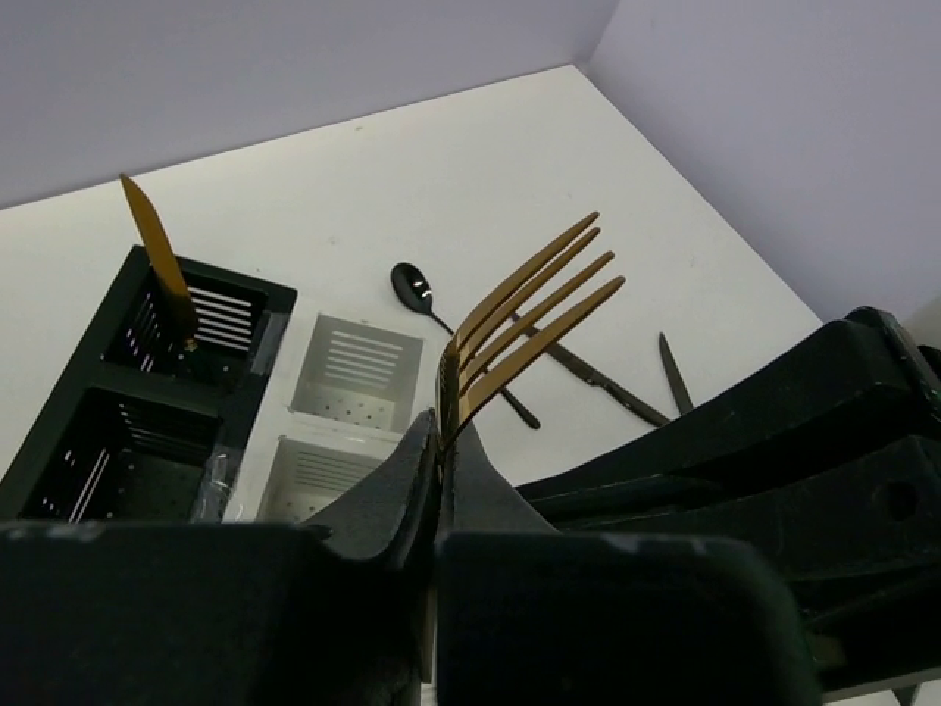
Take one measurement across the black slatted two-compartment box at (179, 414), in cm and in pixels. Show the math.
Real size ~ 10.6 cm
Opposite edges: (62, 375), (247, 438)
Size in pixels = sqrt((247 - 62)**2 + (438 - 375)**2) = 195 px
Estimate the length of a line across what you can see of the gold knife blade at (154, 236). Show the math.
Real size ~ 10.5 cm
Opposite edges: (133, 181), (193, 337)
Size in pixels = sqrt((193 - 133)**2 + (337 - 181)**2) = 167 px
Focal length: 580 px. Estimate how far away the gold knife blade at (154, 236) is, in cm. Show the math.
Distance from the camera = focal length * real size / size in pixels = 580 * 10.5 / 167 = 36.5 cm
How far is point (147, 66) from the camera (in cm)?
47.1
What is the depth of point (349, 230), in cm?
59.3
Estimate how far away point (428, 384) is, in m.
0.386
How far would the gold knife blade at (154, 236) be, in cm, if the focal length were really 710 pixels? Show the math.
Distance from the camera = focal length * real size / size in pixels = 710 * 10.5 / 167 = 44.6 cm
